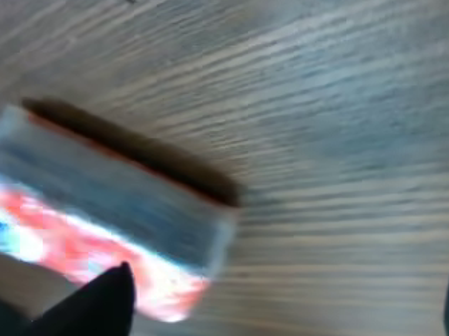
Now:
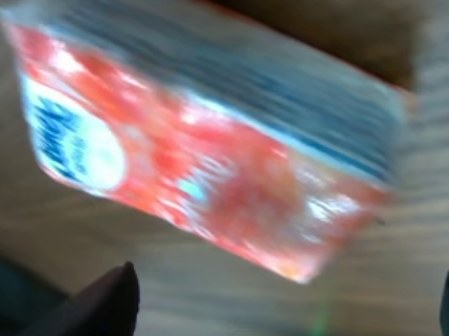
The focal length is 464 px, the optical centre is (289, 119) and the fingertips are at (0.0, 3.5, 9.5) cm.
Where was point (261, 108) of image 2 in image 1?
[126, 229]
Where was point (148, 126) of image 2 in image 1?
[56, 233]
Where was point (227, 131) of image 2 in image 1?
[106, 241]
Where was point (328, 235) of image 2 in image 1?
[178, 300]
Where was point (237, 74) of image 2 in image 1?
[113, 206]
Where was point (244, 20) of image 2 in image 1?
[123, 160]
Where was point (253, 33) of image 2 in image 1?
[128, 170]
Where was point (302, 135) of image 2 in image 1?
[152, 247]
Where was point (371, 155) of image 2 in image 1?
[194, 259]
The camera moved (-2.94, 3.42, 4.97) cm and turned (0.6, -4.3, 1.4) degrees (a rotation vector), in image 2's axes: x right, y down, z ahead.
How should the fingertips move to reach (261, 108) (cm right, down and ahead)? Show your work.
Same point in image 1: (126, 229)
Lens distortion: small
With the camera's turn undone = (126, 229) rotated by (-0.6, 4.3, -1.4) degrees = (167, 235)
Disparity in y = 235 - 108 = 127 px
Pixels from centre = 235 - 119 = 116 px
Depth = (focal length * move down - pixels from centre * move ahead) / disparity = (464 * 3.42 - 116 * 4.97) / 127 = (1586.88 - 576.52) / 127 = 1010.36 / 127 = 8.0 cm
Right of the camera = (x - centre x) * depth / focal length = (261 - 289) * 8.0 / 464 = -0.5 cm
Down from the camera = (y - centre y) * depth / focal length = (108 - 119) * 8.0 / 464 = -0.2 cm
Offset = (right, down, depth) - fingertips = (-0.5, -0.2, 8.0) - (0.0, 3.5, 9.5) = (-0.5, -3.7, -1.5) cm
Between the fingers? no
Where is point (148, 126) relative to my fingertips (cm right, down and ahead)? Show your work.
Same point in image 1: (56, 233)
Lens distortion: small
With the camera's turn undone = (56, 233) rotated by (-0.6, 4.3, -1.4) degrees = (100, 239)
Disparity in y = 239 - 126 = 113 px
Pixels from centre = 239 - 119 = 120 px
Depth = (focal length * move down - pixels from centre * move ahead) / disparity = (464 * 3.42 - 120 * 4.97) / 113 = (1586.88 - 596.4) / 113 = 990.48 / 113 = 8.8 cm
Right of the camera = (x - centre x) * depth / focal length = (148 - 289) * 8.8 / 464 = -2.7 cm
Down from the camera = (y - centre y) * depth / focal length = (126 - 119) * 8.8 / 464 = 0.1 cm
Offset = (right, down, depth) - fingertips = (-2.7, 0.1, 8.8) - (0.0, 3.5, 9.5) = (-2.7, -3.4, -0.7) cm
Between the fingers? no
